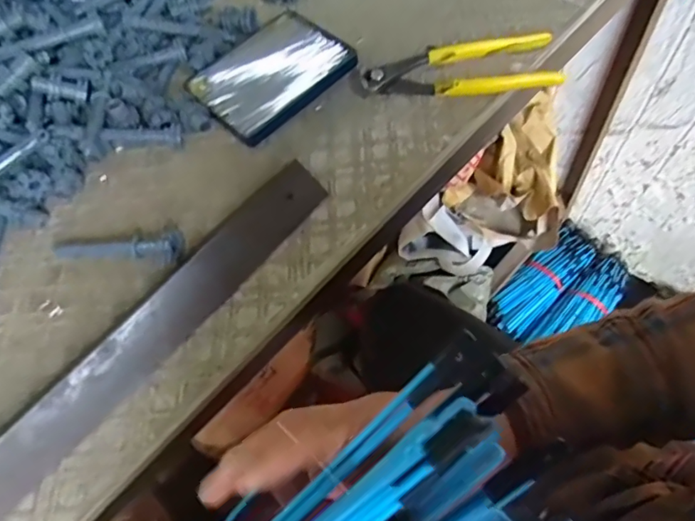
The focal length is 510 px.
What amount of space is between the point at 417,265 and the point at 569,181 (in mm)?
380

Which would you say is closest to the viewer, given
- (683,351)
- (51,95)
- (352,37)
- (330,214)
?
(683,351)

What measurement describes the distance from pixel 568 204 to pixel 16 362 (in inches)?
40.17

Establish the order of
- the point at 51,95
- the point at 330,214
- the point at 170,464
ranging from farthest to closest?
the point at 170,464, the point at 51,95, the point at 330,214

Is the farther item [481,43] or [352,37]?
[352,37]

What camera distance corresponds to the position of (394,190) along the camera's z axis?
1.254ft

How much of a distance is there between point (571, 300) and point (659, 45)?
50.5 cm

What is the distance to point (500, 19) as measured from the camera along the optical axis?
1.501 feet

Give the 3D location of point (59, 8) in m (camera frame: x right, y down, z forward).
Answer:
(-0.249, -0.220, 0.462)

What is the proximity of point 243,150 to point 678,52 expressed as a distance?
658 mm

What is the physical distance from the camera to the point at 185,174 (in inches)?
16.38

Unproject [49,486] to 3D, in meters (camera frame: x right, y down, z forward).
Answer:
(-0.179, 0.137, 0.322)

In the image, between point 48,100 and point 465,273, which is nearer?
point 48,100

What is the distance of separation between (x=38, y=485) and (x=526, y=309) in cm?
87.0

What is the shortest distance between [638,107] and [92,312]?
827mm

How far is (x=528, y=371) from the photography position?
26.6 cm

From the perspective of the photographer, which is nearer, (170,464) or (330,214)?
(330,214)

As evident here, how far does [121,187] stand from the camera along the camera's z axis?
0.421m

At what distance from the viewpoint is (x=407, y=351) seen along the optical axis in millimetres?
570

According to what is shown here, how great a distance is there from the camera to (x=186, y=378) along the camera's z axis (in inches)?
13.36

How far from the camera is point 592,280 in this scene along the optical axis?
1011 mm

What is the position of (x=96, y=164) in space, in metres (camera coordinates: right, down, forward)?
(-0.204, -0.079, 0.431)

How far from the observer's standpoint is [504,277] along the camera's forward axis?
985 millimetres
